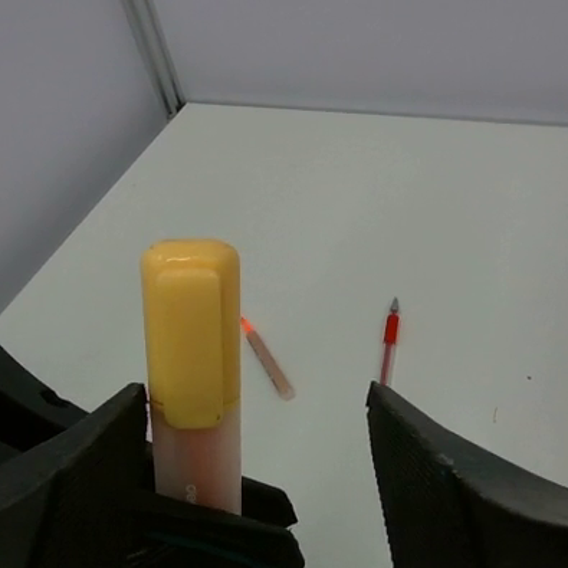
If a person has spotted the dark red pen at x=390, y=341, is looking leftward in the picture the right advice for finding the yellow-orange pen cap at x=190, y=335? Yes.
Scanning the photo from its right edge to its left, does the centre come after or before the yellow-orange pen cap at x=190, y=335? Before.
If something moved straight from the lens to each object at the same pace, which trip, to the salmon-orange pen at x=268, y=360 or the yellow-orange pen cap at x=190, y=335, would be quicker? The yellow-orange pen cap.
In a camera frame with z pointing forward, is the z-offset from the yellow-orange pen cap at x=190, y=335 to the salmon-orange pen at x=268, y=360 positive or negative? Positive.
Seen from in front of a backlit sign showing this photo, does the salmon-orange pen at x=268, y=360 appear to the left or right of the dark red pen at x=390, y=341? Left.
